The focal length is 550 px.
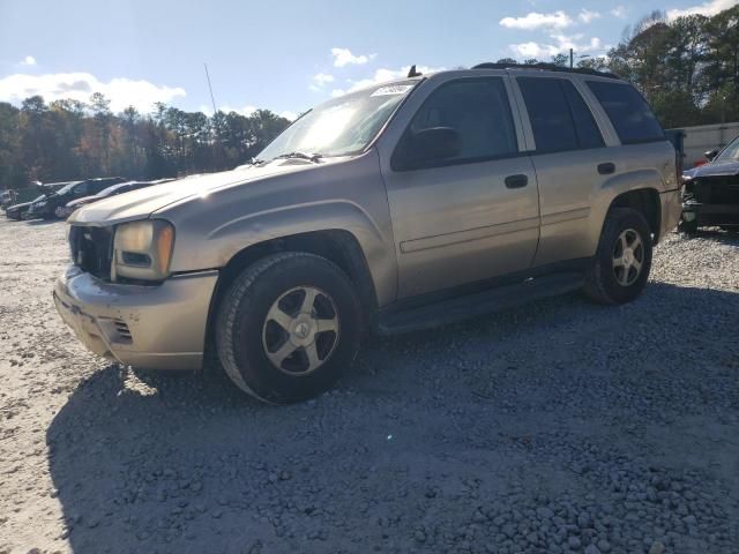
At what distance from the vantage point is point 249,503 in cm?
224

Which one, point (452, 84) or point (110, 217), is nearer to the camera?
point (110, 217)

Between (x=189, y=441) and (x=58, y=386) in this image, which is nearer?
(x=189, y=441)

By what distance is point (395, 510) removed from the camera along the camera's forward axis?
83.8 inches

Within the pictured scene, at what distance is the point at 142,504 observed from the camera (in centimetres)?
228

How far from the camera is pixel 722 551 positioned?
1.81 metres

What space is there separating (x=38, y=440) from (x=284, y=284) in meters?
1.57

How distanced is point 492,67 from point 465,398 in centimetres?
246

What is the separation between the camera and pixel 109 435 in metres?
2.91

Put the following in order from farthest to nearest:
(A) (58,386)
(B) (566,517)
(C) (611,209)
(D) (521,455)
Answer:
1. (C) (611,209)
2. (A) (58,386)
3. (D) (521,455)
4. (B) (566,517)

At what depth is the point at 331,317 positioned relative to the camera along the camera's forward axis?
3.16m

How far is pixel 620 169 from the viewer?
449cm

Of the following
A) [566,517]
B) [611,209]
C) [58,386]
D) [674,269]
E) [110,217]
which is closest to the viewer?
[566,517]

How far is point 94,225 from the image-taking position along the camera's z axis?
10.2 feet

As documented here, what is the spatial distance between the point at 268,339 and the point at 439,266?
1.20m

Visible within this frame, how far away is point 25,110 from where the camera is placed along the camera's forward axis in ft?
262

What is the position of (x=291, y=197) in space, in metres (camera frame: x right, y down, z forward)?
(-0.43, -0.43, 3.01)

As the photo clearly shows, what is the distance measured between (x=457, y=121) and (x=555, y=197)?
3.12ft

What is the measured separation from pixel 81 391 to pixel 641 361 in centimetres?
359

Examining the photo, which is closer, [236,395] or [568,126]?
[236,395]

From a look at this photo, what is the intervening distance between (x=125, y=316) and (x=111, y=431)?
2.24 ft

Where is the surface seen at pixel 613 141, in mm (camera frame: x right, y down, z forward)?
(2013, -1118, 4520)

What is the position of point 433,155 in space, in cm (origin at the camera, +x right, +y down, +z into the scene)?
(39, -74, 331)
